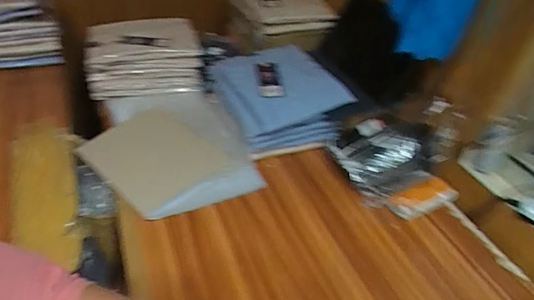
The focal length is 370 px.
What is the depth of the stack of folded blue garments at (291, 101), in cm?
83.9
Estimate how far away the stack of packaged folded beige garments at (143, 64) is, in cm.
95.3
